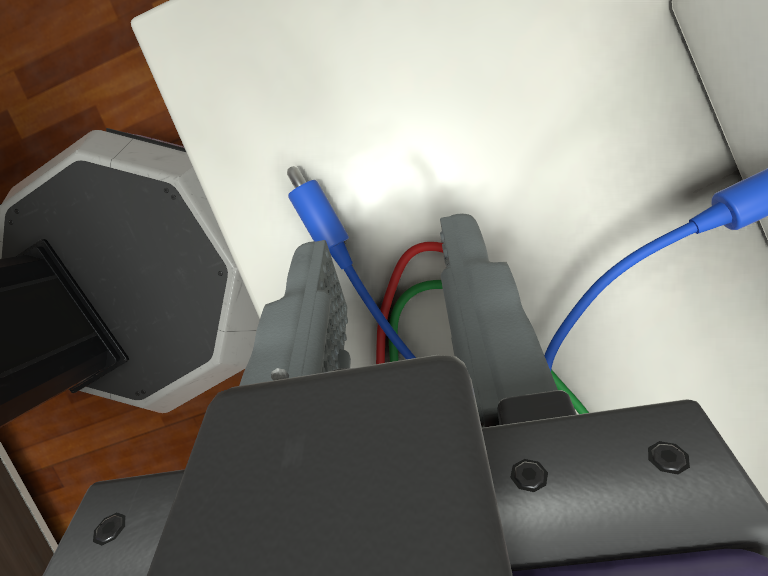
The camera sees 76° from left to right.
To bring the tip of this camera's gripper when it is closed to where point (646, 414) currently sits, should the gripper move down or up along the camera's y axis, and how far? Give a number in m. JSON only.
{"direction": "down", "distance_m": 0.025}

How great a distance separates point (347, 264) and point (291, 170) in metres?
0.04

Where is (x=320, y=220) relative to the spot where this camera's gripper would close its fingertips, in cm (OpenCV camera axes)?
(-2.8, -2.0, 4.1)

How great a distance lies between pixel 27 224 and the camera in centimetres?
82.9

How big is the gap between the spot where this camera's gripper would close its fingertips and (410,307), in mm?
63

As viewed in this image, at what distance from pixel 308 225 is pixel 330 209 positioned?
0.01 meters

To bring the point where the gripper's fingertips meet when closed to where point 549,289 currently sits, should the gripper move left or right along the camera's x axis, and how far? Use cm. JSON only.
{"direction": "right", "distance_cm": 6.9}

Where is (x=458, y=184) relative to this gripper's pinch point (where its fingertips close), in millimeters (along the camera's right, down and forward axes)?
(29, -36, 48)

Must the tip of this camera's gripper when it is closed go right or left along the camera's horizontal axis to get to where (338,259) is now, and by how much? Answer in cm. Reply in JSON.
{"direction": "left", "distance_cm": 2.1}

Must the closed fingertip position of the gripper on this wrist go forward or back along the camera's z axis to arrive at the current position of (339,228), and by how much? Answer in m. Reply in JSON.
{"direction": "forward", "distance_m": 0.044}

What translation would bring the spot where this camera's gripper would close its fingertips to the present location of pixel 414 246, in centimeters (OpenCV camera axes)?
(1.1, -1.0, 5.1)

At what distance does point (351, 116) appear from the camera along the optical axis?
8.03 inches

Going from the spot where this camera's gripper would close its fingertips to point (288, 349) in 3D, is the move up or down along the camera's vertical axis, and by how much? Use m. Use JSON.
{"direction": "down", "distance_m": 0.021}

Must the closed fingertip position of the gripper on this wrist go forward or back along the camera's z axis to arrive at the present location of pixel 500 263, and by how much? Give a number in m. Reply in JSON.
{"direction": "back", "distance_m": 0.037}

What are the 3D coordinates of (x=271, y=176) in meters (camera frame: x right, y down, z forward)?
(-0.049, -0.048, 0.212)

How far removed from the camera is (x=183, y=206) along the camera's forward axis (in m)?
0.80

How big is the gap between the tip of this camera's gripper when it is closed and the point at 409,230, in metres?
0.06

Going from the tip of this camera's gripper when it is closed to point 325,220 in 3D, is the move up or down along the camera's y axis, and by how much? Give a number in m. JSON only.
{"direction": "up", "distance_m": 0.020}

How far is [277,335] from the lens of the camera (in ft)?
0.38

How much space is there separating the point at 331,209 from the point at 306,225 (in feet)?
0.04
